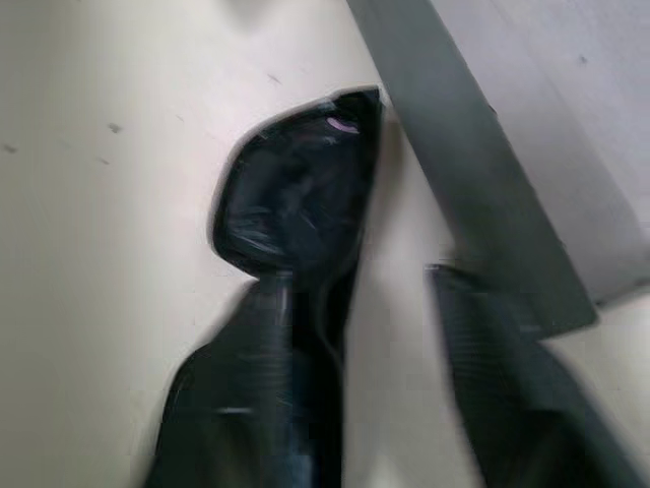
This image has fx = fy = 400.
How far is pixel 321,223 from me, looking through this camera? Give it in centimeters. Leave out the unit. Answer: 10.5
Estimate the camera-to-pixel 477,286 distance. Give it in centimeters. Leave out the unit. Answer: 8.2
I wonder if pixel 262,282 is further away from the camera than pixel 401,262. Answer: no
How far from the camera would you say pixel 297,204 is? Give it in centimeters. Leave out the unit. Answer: 10.7
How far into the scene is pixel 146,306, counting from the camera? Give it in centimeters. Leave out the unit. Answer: 12.5
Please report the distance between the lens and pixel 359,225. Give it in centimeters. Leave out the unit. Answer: 10.6
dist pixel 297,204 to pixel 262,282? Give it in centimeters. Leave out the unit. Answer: 2.9
